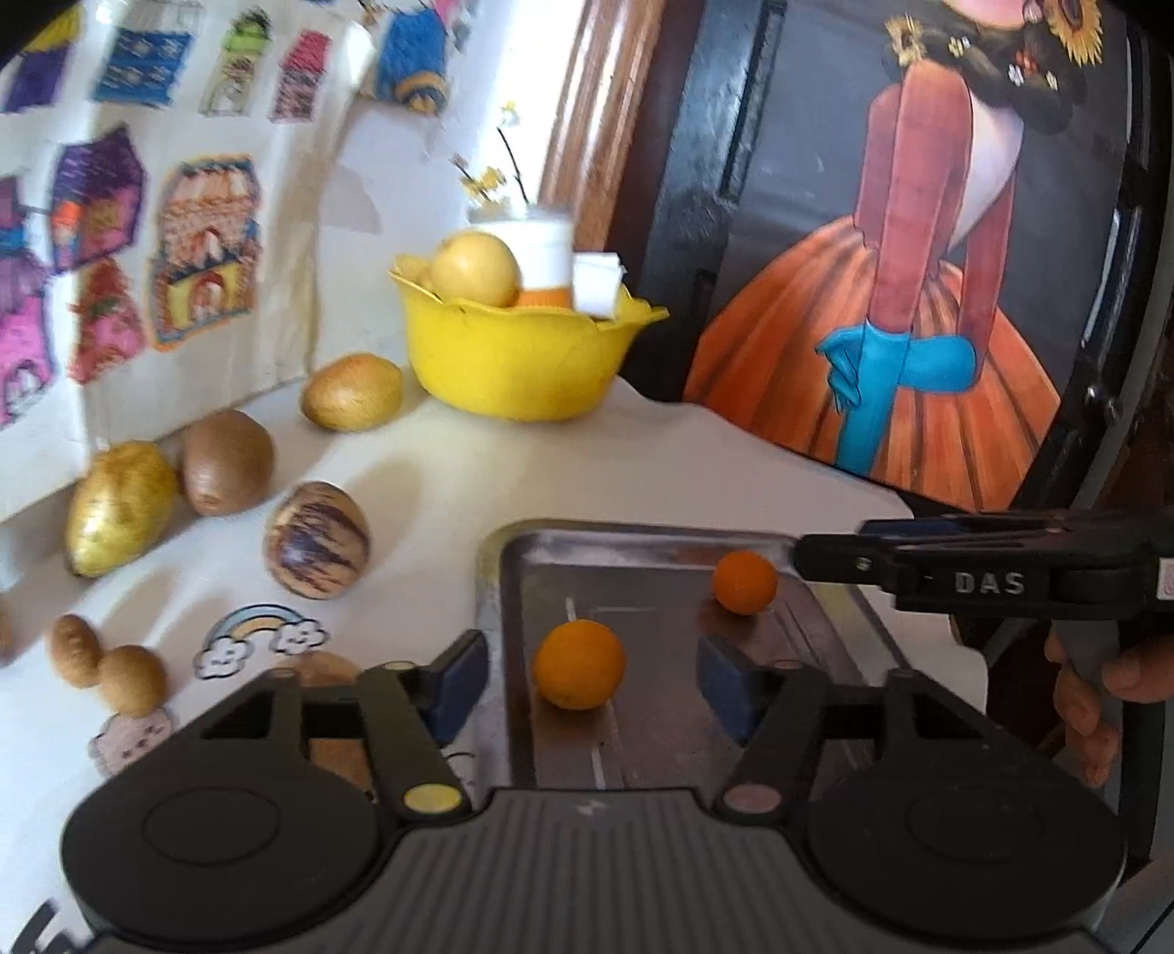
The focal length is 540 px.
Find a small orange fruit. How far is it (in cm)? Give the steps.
Pixel: (580, 660)
Edge pixels: (558, 707), (600, 623)
Size in the image = √((600 − 558)² + (707 − 623)²) = 94 px
Physical size ≈ 3.5 cm
Distance = focal length × physical size ÷ size in the image = 540 × 3.5 ÷ 94 = 20.1 cm
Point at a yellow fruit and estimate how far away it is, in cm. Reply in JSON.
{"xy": [475, 266], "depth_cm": 30.5}
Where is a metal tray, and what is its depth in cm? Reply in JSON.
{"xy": [642, 581], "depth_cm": 27.8}
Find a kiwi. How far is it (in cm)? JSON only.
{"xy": [230, 455], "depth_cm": 23.0}
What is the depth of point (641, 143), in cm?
59.4
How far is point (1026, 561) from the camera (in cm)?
11.2
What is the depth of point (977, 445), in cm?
69.4
